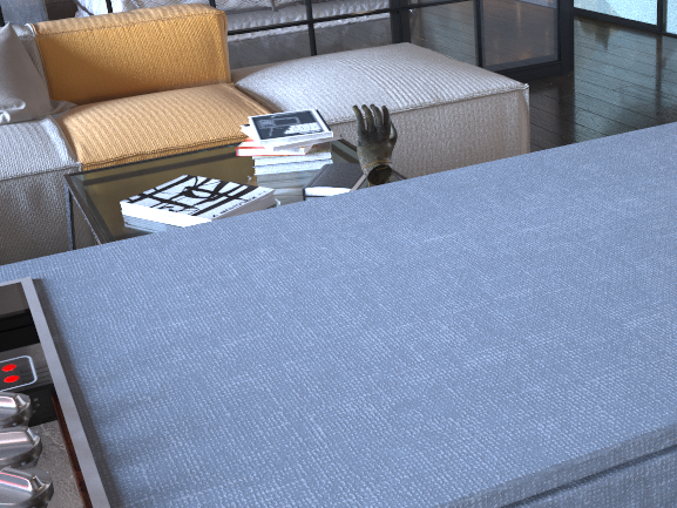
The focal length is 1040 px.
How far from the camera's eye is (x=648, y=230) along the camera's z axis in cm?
103

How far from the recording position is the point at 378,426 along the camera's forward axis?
741 mm

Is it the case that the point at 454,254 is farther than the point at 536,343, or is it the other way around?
the point at 454,254

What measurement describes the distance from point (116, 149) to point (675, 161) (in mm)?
2333

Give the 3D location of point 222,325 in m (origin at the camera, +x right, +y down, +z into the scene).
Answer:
(-0.10, 0.06, 0.92)

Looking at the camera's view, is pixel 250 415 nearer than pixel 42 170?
Yes

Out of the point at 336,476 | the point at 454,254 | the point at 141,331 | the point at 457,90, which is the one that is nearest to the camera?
the point at 336,476

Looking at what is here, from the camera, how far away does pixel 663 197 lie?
43.8 inches

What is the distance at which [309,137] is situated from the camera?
2746 mm

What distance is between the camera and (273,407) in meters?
0.78

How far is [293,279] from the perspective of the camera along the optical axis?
1.00m

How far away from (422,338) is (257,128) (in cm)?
204

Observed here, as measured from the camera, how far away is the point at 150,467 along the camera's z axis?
28.5 inches

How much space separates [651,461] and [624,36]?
5.65 m

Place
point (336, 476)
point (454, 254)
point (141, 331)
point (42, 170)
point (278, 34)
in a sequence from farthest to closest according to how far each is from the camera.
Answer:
point (278, 34) > point (42, 170) > point (454, 254) > point (141, 331) > point (336, 476)

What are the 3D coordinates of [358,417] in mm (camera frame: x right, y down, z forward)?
(15, 119, 757)

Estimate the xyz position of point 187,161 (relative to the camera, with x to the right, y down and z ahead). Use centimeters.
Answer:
(-42, -26, 296)

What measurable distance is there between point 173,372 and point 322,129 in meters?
1.97

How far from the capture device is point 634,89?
191 inches

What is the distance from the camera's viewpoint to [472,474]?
0.67m

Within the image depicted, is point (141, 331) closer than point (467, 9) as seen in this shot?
Yes

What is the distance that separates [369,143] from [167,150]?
102 centimetres

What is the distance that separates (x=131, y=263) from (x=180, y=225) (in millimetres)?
1393
